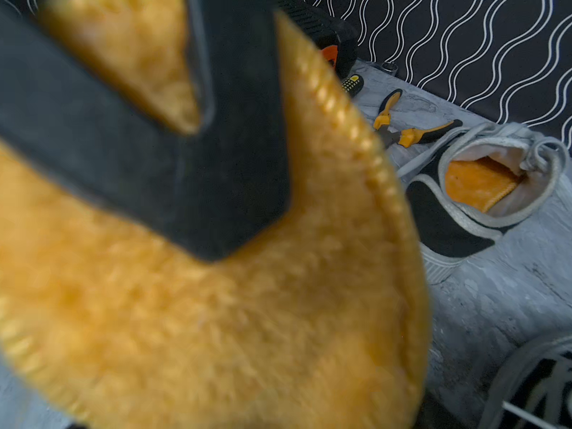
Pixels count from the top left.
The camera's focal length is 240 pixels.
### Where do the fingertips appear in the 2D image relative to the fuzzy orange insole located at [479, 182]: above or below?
Below.

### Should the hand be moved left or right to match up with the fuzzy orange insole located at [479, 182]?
right

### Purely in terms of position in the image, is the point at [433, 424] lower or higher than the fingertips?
Lower.

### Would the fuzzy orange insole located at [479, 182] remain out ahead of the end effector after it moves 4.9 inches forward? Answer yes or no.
Yes.

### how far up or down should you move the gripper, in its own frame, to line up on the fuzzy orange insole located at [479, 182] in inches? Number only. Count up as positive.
0.2

